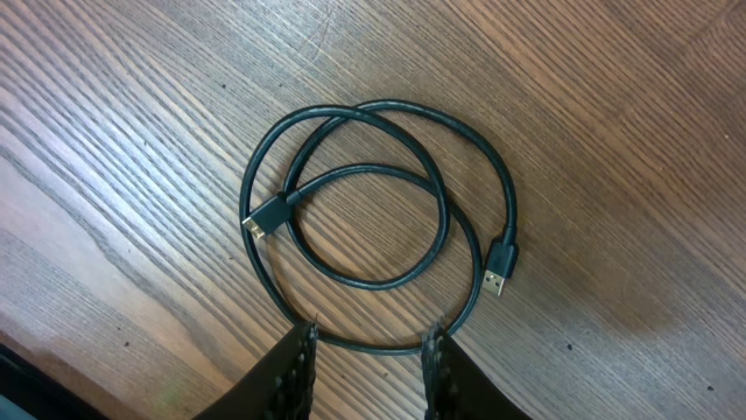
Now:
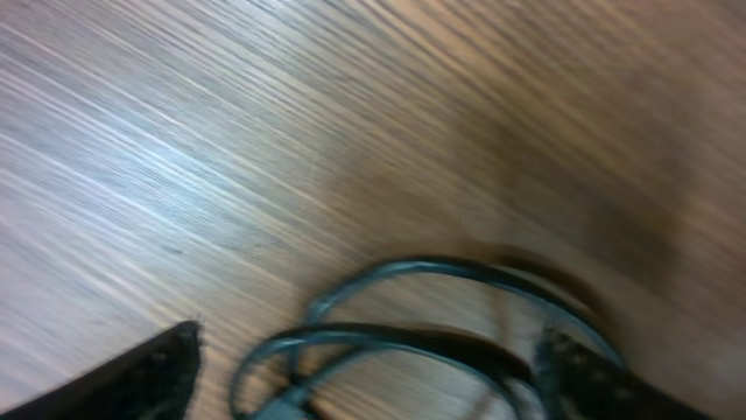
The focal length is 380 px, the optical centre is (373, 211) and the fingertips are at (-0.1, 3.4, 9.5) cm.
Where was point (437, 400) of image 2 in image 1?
[391, 225]
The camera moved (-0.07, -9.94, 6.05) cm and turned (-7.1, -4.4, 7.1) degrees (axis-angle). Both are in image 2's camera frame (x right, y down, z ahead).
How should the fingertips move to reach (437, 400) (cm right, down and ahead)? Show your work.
In image 1: (391, 225)
Lens distortion: small
Without the rotation = (391, 225) rotated by (7.1, 4.4, -7.1) degrees = (419, 174)
Disparity in y = 174 − 400 = -226 px
Pixels from centre = 174 − 211 = -37 px
Depth = (focal length × move down − pixels from centre × move ahead) / disparity = (380 × (-9.94) − (-37) × 6.05) / (-226) = (-3777.2 − (-223.85)) / (-226) = -3553.35 / (-226) = 15.7 cm
Right of the camera = (x − centre x) × depth / focal length = (437 − 373) × 15.7 / 380 = 2.6 cm
Down from the camera = (y − centre y) × depth / focal length = (400 − 211) × 15.7 / 380 = 7.8 cm
From the fingertips = (right, down, depth) − fingertips = (2.6, 7.8, 15.7) − (-0.1, 3.4, 9.5) = (2.7, 4.4, 6.2) cm
Between the fingers? no
